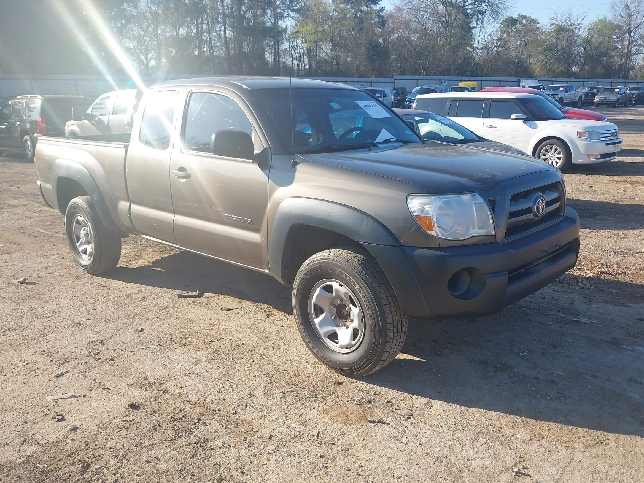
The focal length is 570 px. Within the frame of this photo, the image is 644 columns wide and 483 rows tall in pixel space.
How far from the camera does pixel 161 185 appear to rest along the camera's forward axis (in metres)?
4.86

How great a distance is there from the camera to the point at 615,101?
4212 cm

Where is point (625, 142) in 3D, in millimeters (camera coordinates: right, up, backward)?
(10073, 3298, -18593)

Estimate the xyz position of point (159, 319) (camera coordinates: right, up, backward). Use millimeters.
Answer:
(-1380, -666, -4831)

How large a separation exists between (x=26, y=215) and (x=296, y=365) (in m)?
6.86

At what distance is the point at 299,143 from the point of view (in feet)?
14.0

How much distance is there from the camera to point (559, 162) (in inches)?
475

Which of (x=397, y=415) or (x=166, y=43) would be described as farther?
(x=166, y=43)

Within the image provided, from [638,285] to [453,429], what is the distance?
3.23 meters

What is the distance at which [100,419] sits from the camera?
3.36m

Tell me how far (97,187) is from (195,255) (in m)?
1.41

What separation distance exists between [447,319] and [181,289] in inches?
119

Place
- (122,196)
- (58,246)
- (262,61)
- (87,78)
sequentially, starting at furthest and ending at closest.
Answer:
(87,78)
(262,61)
(58,246)
(122,196)

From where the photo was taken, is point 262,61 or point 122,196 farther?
point 262,61

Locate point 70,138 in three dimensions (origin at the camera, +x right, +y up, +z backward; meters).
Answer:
(-2.69, 1.10, -6.10)

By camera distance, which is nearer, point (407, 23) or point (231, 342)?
point (231, 342)

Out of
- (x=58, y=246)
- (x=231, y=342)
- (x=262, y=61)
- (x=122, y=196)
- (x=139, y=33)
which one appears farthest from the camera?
(x=139, y=33)

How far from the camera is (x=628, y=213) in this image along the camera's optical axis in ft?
27.6

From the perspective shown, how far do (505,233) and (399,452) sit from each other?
1.51 metres

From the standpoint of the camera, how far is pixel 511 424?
322 cm

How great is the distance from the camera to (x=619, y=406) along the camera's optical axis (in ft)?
11.0

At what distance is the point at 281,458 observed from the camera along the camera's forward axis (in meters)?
2.97

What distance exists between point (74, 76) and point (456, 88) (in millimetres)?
26087
